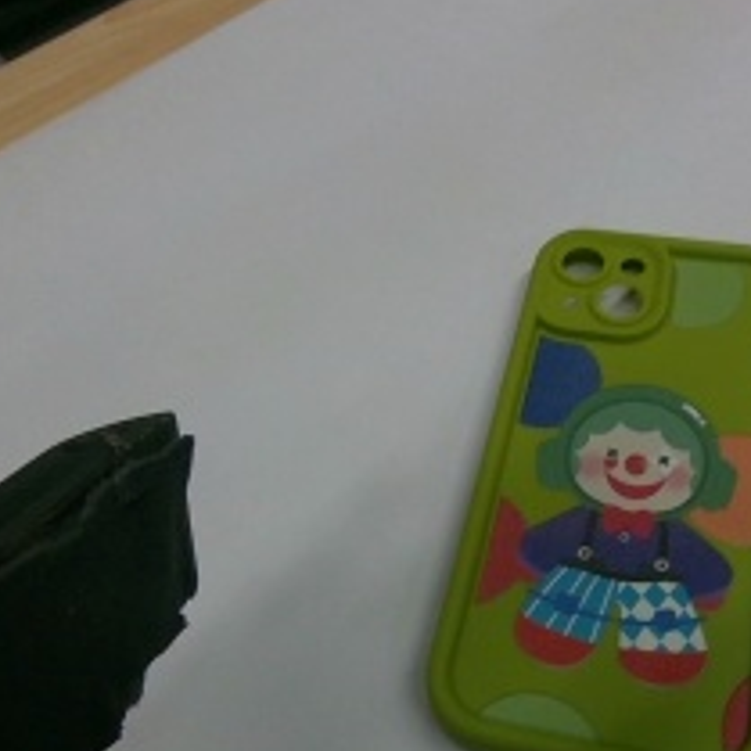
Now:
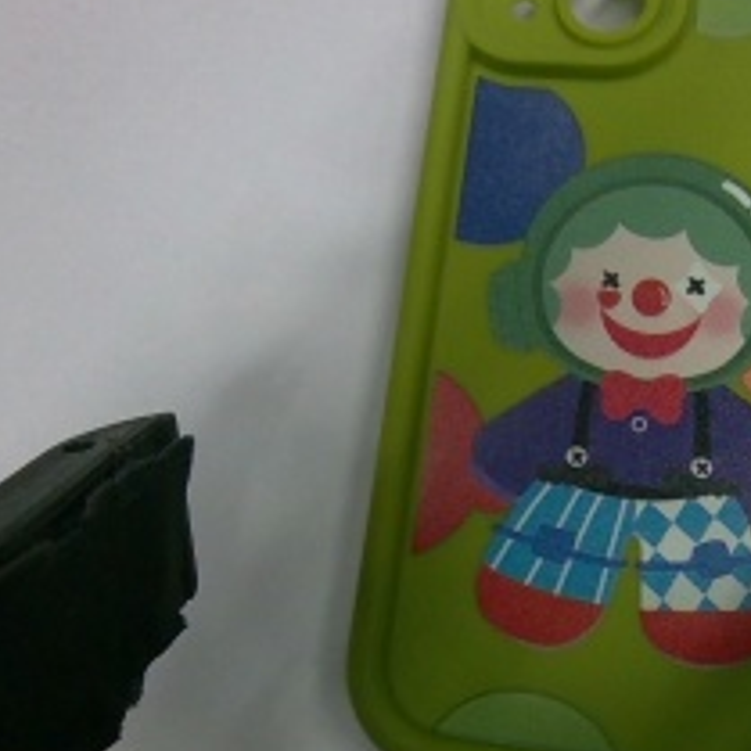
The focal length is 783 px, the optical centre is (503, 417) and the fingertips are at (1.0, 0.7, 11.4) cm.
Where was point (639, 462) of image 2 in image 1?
[623, 558]
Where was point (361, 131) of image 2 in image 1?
[462, 361]
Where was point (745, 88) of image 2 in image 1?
[699, 354]
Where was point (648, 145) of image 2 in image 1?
[640, 380]
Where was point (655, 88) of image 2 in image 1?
[645, 350]
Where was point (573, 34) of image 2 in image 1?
[599, 317]
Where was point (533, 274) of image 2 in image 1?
[565, 446]
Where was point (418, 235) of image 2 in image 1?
[497, 418]
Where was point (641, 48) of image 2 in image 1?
[639, 328]
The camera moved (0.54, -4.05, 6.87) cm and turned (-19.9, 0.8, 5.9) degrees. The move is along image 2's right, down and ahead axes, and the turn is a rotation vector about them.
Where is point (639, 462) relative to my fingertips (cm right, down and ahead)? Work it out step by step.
Match in image 1: (623, 558)
Lens distortion: small
Corrected for the turn = (623, 558) rotated by (19.9, -0.8, -5.9) degrees = (612, 271)
Disparity in y = 271 - 462 = -191 px
Pixels from centre = 271 - 417 = -146 px
Depth = (focal length * move down - pixels from centre * move ahead) / disparity = (783 * (-4.05) - (-146) * 6.87) / (-191) = (-3171.15 - (-1003.02)) / (-191) = -2168.13 / (-191) = 11.4 cm
Right of the camera = (x - centre x) * depth / focal length = (639 - 503) * 11.4 / 783 = 2.0 cm
Down from the camera = (y - centre y) * depth / focal length = (462 - 417) * 11.4 / 783 = 0.7 cm
From the fingertips = (right, down, depth) - fingertips = (2.0, 0.7, 11.4) - (1.0, 0.7, 11.4) = (1.0, 0.0, 0.0) cm
Would closing now pinch that exact spot? yes
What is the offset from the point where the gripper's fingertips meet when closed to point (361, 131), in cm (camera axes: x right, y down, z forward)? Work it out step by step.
Match in image 1: (462, 361)
Lens distortion: small
Corrected for the turn = (462, 361) rotated by (19.9, -0.8, -5.9) degrees = (426, 75)
Disparity in x = 426 - 361 = 65 px
Pixels from centre = 426 - 503 = -77 px
Depth = (focal length * move right - pixels from centre * move ahead) / disparity = (783 * 0.54 - (-77) * 6.87) / 65 = (422.82 - (-528.99)) / 65 = 951.81 / 65 = 14.6 cm
Right of the camera = (x - centre x) * depth / focal length = (361 - 503) * 14.6 / 783 = -2.6 cm
Down from the camera = (y - centre y) * depth / focal length = (131 - 417) * 14.6 / 783 = -5.3 cm
From the fingertips = (right, down, depth) - fingertips = (-2.6, -5.3, 14.6) - (1.0, 0.7, 11.4) = (-3.6, -6.0, 3.2) cm
Would closing now pinch that exact spot? no
